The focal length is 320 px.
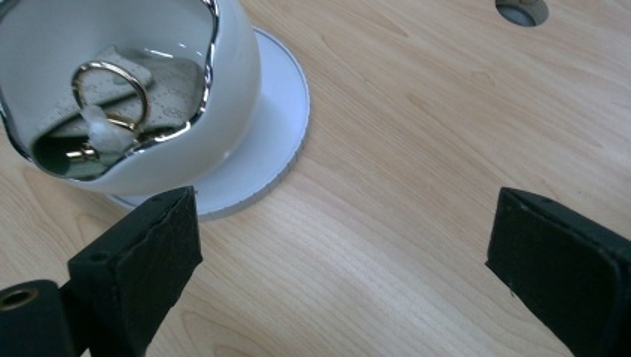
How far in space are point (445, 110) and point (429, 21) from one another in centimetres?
9.6

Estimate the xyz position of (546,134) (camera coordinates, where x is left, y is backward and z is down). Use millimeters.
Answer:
(-181, -250, -34)

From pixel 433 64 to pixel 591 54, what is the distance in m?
0.146

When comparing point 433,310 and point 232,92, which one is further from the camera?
point 433,310

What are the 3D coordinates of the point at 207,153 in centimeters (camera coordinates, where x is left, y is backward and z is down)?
(5.2, -15.6, -1.2)

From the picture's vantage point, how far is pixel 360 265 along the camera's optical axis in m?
0.207

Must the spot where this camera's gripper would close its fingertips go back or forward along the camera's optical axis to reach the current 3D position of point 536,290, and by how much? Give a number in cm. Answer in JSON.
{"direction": "back", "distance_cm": 3.7}

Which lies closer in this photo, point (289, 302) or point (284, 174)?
point (289, 302)

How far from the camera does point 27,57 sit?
0.177 meters

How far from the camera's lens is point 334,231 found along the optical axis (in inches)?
8.45

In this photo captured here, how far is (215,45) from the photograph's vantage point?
5.37 inches

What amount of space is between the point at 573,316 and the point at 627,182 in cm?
24.8

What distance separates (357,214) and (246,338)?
10.3 centimetres

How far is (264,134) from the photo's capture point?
0.738 feet

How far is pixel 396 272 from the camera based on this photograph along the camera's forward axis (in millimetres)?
206

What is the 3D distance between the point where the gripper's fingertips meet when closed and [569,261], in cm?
6.4

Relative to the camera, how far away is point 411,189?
228mm

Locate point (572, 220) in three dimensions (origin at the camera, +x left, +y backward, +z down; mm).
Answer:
(-55, -68, 9)

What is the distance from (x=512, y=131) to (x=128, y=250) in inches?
10.70

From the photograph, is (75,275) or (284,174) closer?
(75,275)

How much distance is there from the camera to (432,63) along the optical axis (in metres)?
0.272

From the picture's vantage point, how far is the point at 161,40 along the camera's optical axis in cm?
22.0

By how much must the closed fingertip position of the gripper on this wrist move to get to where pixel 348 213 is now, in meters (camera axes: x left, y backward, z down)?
(-0.014, -0.107, 0.017)

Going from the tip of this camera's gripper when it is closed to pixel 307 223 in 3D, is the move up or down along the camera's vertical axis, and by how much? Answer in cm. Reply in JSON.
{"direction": "down", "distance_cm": 2.4}

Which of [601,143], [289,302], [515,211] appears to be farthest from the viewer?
[601,143]

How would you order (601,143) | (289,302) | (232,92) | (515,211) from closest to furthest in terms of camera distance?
(515,211) → (232,92) → (289,302) → (601,143)

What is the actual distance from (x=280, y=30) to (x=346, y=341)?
247 millimetres
